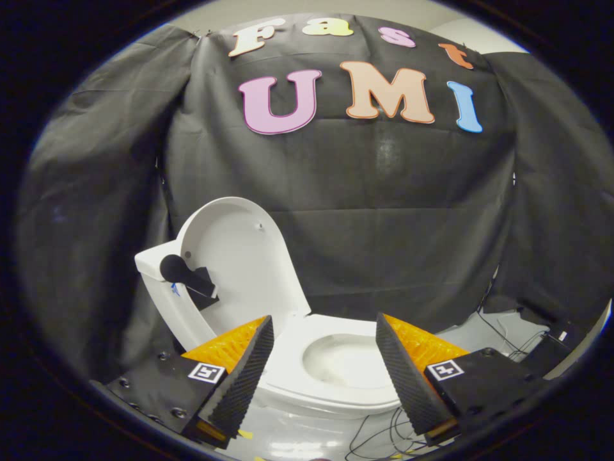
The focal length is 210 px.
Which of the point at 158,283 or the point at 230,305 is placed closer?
the point at 158,283

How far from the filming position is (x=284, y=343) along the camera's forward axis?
0.488 meters

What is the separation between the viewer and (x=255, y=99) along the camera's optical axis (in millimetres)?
638

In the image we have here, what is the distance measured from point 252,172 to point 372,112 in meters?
0.498

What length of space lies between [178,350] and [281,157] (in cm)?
80.1

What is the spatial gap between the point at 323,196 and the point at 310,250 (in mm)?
234

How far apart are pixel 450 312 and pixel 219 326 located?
3.416 ft

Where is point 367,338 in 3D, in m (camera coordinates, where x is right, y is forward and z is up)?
(0.160, 0.488, -0.341)

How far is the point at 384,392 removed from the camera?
0.270m

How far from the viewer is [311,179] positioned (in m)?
0.729

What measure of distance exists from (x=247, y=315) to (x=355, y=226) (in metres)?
0.510

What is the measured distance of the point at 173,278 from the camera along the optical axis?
26.3cm

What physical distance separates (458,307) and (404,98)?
113.7cm

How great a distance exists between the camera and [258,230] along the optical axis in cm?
55.0

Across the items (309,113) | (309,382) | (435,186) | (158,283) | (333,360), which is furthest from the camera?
(435,186)

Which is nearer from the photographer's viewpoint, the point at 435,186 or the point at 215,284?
the point at 215,284

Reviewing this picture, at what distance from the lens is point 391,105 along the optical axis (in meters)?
0.590

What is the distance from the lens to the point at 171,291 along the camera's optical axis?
0.303 metres

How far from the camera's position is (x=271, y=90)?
622 millimetres

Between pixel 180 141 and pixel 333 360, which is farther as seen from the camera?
pixel 180 141

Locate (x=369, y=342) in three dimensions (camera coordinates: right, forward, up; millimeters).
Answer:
(166, 488, -357)

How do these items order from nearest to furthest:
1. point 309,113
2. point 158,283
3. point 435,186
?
1. point 158,283
2. point 309,113
3. point 435,186

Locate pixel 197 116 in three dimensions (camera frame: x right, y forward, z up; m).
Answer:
(-0.473, 0.666, 0.549)
